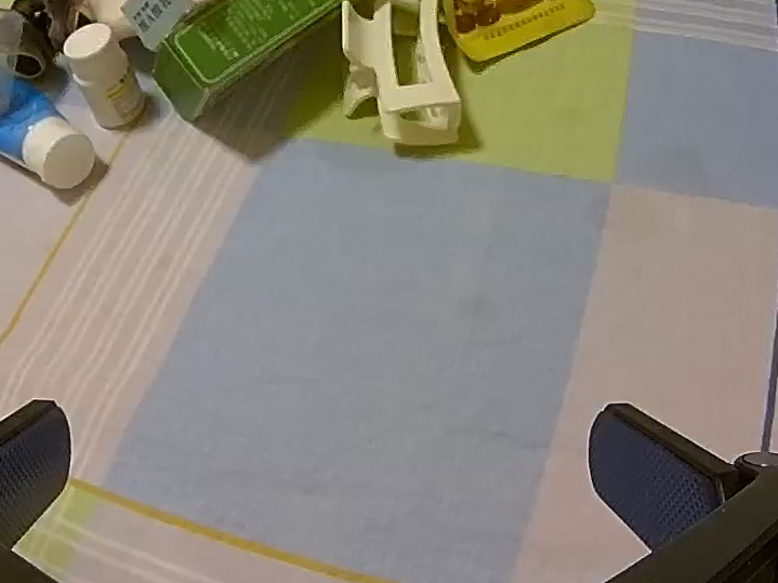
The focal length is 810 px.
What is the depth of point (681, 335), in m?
0.272
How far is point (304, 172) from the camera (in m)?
0.350
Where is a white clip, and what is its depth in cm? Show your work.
Position in the image: (424, 109)
Edge pixels: (350, 63), (445, 62)
Apparent size = √((445 - 350)² + (63 - 62)²) = 95 px
True size ≈ 4.1 cm
Distance = focal length × true size / apparent size = 810 × 4.1 / 95 = 35.0 cm
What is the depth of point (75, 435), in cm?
29.2
